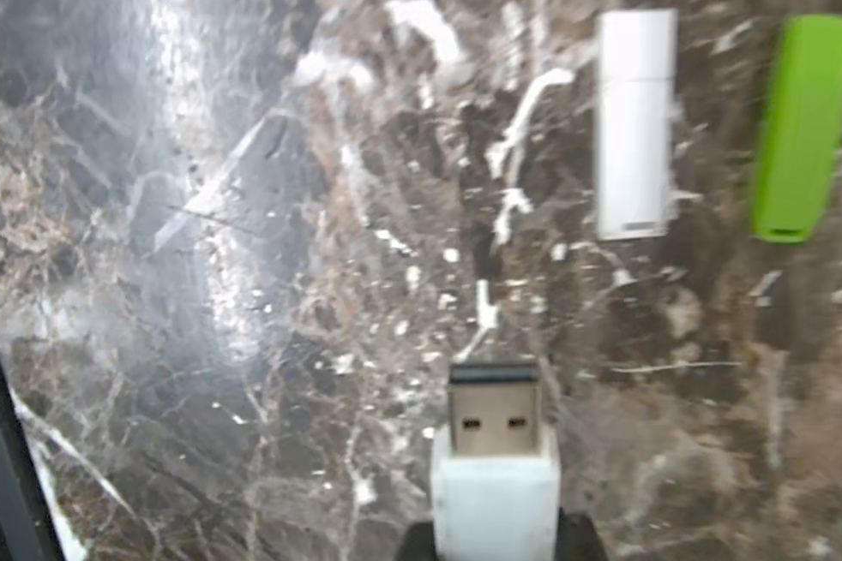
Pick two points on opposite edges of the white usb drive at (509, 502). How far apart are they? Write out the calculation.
True size ≈ 1.8 cm
Edge pixels: (431, 502), (559, 502)
Size in the image = 559 - 431 = 128 px
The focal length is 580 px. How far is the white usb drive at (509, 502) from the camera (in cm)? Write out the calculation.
Distance from the camera = focal length * true size / size in the image = 580 * 1.8 / 128 = 8.2 cm
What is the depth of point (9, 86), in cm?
13.6
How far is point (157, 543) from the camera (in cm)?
17.2
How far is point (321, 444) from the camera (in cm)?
17.1
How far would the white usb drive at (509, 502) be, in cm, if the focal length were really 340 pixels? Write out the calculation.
Distance from the camera = focal length * true size / size in the image = 340 * 1.8 / 128 = 4.8 cm
